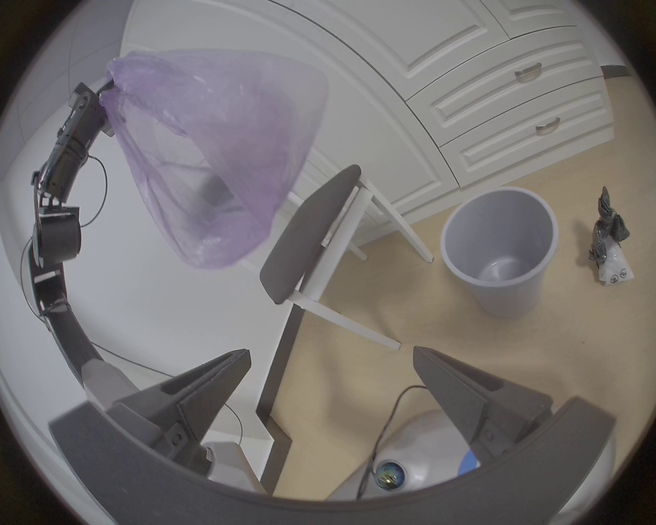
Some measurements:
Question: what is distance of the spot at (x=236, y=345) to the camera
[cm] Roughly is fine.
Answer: 83 centimeters

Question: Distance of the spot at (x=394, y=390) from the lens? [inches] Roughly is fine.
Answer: 18 inches

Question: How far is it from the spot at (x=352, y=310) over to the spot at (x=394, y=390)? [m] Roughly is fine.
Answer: 0.40 meters

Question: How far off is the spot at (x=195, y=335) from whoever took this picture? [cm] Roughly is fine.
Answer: 72 centimeters

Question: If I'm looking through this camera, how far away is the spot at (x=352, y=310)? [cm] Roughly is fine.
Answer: 80 centimeters

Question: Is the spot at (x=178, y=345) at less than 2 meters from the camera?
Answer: yep

